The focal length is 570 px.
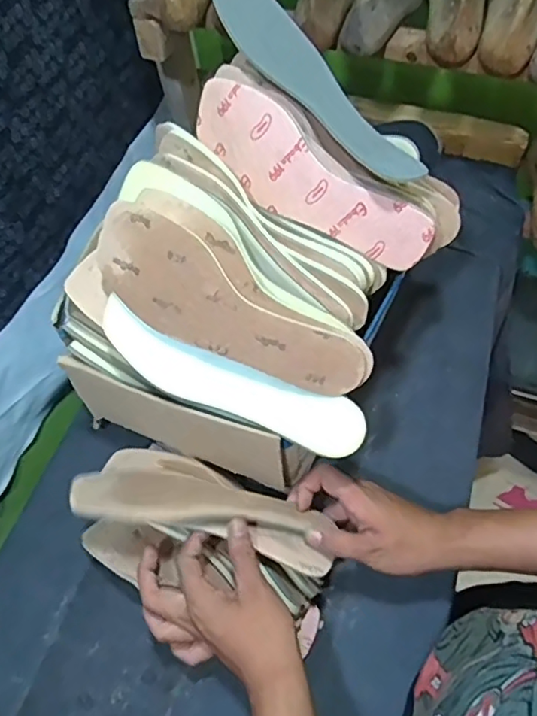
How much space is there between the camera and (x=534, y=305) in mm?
1035

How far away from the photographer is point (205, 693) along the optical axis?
54.8 cm

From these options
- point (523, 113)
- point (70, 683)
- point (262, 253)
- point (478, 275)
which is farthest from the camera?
point (523, 113)

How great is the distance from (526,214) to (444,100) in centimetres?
39.1

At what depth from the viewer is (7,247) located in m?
0.767

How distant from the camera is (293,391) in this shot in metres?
0.483

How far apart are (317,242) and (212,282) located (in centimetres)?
12.1

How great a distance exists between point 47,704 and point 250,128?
58.0cm

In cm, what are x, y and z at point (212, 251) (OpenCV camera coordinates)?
(-4.4, -8.4, 45.1)

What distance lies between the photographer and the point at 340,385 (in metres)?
0.468

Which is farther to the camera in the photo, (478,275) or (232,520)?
(478,275)

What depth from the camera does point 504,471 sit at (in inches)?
60.68

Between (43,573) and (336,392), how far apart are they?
0.382 m

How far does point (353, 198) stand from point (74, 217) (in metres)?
0.526

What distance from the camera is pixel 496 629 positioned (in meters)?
0.370

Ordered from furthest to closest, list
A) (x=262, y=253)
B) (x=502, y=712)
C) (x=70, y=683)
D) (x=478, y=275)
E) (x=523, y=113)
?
(x=523, y=113)
(x=478, y=275)
(x=70, y=683)
(x=262, y=253)
(x=502, y=712)

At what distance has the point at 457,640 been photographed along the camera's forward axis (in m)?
0.410

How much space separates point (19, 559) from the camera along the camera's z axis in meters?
0.615

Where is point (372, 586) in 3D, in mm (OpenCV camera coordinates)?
(106, 232, 582)

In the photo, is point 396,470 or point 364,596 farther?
point 396,470

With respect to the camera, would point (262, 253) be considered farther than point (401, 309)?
No

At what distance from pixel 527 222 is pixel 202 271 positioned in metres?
0.598

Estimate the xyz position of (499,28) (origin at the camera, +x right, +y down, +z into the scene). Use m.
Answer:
(0.248, -0.354, 0.615)
